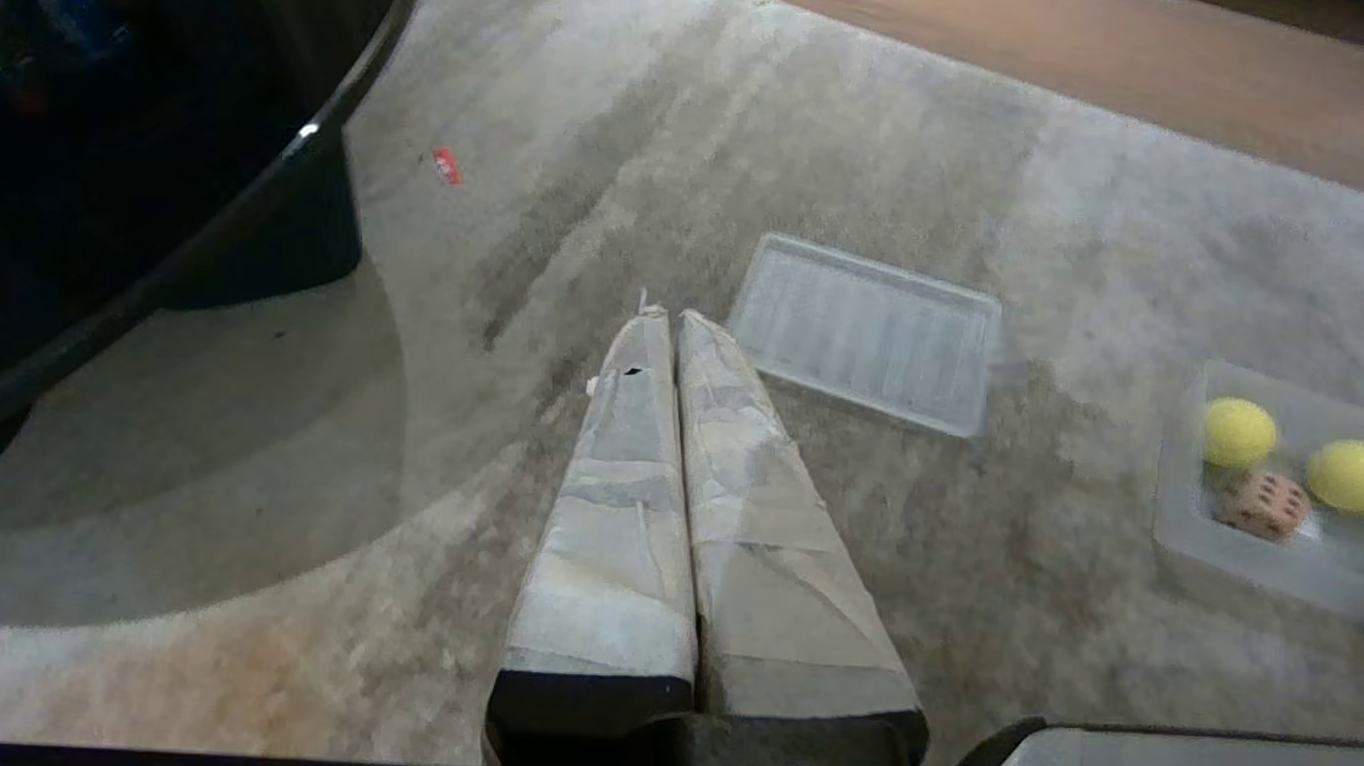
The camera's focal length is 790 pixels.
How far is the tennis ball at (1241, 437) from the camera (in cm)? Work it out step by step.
Actual span ≈ 6.2 cm
Edge pixels: (1241, 400), (1241, 468)
Span in pixels = 468 - 400 = 68 px
Distance from the camera = focal length * actual span / span in pixels = 790 * 6.2 / 68 = 72.0 cm
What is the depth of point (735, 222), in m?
0.913
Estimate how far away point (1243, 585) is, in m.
0.694
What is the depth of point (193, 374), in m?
0.818
